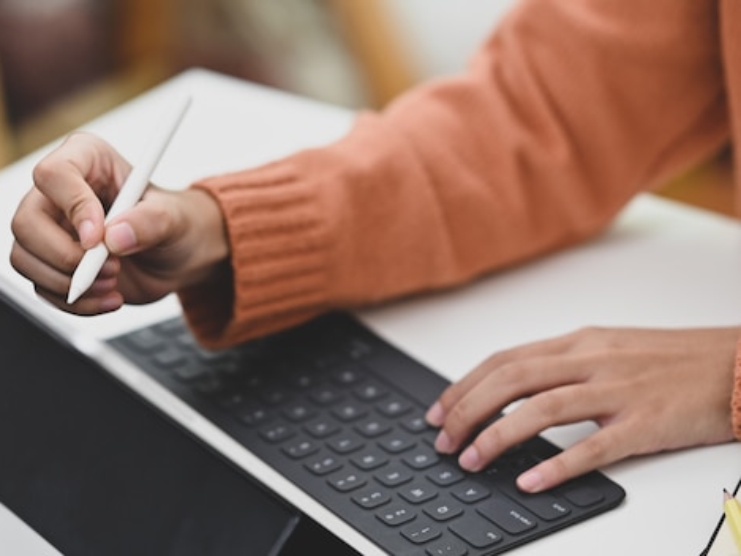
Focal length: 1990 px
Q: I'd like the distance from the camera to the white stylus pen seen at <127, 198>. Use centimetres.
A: Roughly 110.8 centimetres.
